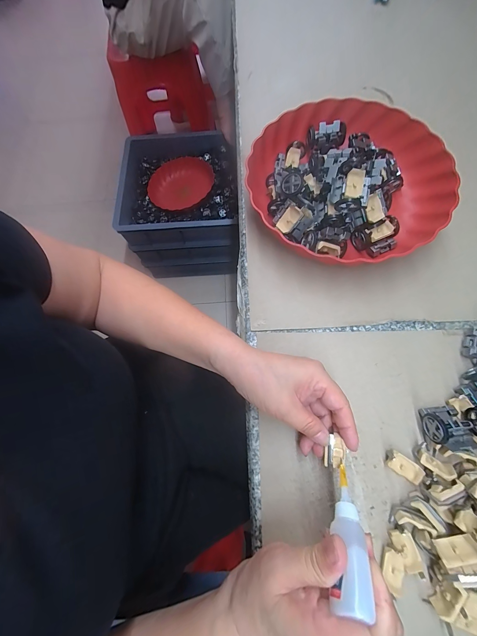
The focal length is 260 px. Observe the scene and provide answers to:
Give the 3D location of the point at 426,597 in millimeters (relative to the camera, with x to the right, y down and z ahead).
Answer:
(163, 243, 225)

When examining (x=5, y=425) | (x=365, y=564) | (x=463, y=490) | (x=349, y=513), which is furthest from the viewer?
(x=463, y=490)

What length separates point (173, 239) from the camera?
941mm

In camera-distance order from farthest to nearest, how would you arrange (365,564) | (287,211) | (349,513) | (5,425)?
(287,211) → (349,513) → (365,564) → (5,425)

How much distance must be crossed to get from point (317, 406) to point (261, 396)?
0.07 meters

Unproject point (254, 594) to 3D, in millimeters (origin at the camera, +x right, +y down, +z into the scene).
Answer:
(11, 197, 185)

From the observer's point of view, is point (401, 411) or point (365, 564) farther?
point (401, 411)

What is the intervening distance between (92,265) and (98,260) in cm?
1.3

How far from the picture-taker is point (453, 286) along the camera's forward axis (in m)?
0.32

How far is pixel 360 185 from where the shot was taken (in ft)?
0.93

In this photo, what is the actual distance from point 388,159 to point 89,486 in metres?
0.47

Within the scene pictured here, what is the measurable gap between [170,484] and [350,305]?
0.32 m

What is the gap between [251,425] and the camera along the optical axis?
0.28 meters

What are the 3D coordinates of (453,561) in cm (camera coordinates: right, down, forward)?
(17.4, 19.8, 21.1)

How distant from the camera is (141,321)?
0.911ft

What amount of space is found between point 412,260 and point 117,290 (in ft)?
1.19

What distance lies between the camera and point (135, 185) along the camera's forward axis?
1.03 meters

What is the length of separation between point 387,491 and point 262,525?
4.95 inches

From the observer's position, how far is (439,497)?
23.0 centimetres

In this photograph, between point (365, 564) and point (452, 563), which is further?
point (452, 563)

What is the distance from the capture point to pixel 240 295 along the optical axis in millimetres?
331

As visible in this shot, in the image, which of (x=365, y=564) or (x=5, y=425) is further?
(x=365, y=564)

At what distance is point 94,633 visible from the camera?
0.17 meters
